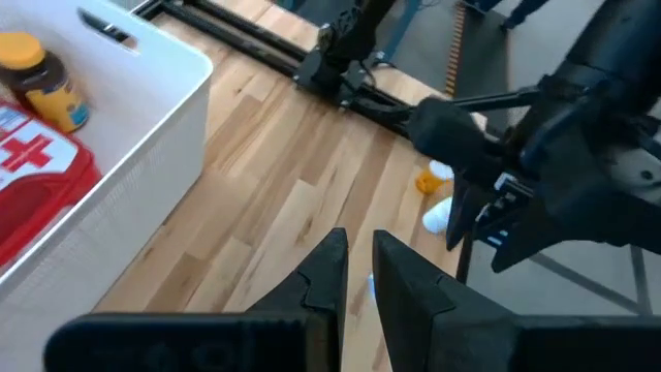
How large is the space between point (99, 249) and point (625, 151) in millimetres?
442

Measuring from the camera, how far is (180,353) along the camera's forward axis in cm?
3.6

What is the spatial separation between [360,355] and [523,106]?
463 millimetres

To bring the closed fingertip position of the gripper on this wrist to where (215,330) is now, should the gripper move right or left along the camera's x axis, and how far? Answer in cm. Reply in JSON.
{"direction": "left", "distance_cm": 2.2}

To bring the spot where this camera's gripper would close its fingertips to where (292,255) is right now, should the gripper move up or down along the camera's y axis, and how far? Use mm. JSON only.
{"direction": "down", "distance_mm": 84}

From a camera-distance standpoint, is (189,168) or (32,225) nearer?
(32,225)

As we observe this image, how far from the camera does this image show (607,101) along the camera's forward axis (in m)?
0.198

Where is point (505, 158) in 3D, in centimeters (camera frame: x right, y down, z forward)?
(12.4, -2.2, 23.8)

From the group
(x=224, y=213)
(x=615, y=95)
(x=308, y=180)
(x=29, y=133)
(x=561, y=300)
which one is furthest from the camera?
(x=561, y=300)

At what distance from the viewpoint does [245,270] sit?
19.11 inches

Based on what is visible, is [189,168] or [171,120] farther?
[189,168]

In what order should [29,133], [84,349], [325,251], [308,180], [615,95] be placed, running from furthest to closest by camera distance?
[308,180] → [29,133] → [615,95] → [325,251] → [84,349]

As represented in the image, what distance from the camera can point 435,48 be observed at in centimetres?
234.2

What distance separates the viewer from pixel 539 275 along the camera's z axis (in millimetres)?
1750

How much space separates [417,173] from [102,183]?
529 mm

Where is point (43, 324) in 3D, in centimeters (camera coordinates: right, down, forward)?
(-27.9, 13.2, 32.0)

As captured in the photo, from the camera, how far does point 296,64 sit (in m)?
0.710

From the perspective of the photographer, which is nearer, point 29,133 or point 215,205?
point 29,133

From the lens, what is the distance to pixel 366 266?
0.539 metres

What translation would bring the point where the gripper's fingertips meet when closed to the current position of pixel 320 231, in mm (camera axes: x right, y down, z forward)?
(-30, 51, 438)

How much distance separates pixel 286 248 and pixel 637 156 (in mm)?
425

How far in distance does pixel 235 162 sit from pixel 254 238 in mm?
138

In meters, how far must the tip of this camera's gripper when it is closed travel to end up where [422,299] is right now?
0.046

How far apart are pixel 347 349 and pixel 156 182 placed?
33.6cm

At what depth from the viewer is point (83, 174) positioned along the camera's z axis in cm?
40.8

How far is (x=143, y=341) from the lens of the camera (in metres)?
0.035

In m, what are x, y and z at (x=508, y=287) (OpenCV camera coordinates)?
(0.877, 0.493, 1.654)
